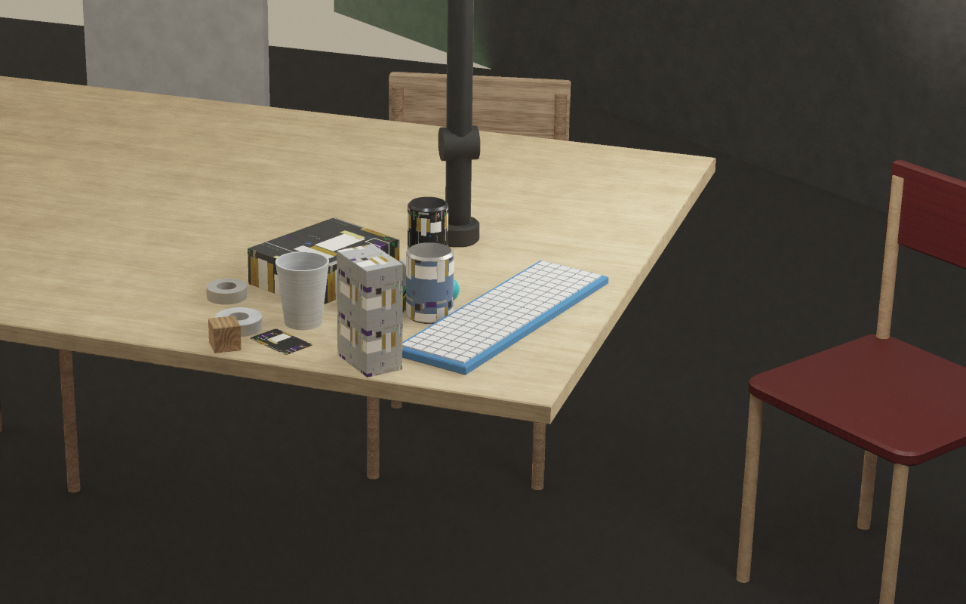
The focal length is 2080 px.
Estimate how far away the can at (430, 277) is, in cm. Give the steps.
Actual span ≈ 12.5 cm
Opposite edges: (430, 242), (430, 323)
Span in pixels = 323 - 242 = 81 px
Distance from the camera = focal length × actual span / span in pixels = 2080 × 12.5 / 81 = 321.0 cm
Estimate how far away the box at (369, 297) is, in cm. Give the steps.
Actual span ≈ 19.2 cm
Opposite edges: (369, 244), (369, 376)
Span in pixels = 376 - 244 = 132 px
Distance from the camera = focal length × actual span / span in pixels = 2080 × 19.2 / 132 = 302.5 cm
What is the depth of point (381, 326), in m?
3.021
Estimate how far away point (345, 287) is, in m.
3.045
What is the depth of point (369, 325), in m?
3.009
